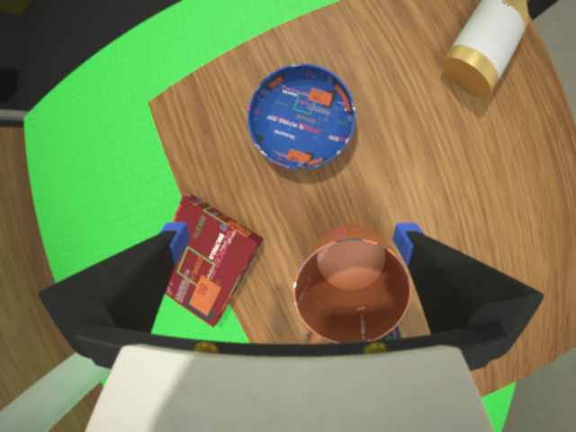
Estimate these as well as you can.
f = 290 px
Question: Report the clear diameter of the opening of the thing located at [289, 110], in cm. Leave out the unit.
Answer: 8.1

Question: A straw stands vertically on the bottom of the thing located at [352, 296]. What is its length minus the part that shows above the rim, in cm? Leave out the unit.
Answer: 7.6

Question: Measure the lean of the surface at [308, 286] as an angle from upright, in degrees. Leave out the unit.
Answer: 5

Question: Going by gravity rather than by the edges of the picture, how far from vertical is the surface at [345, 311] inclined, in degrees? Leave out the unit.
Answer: 5

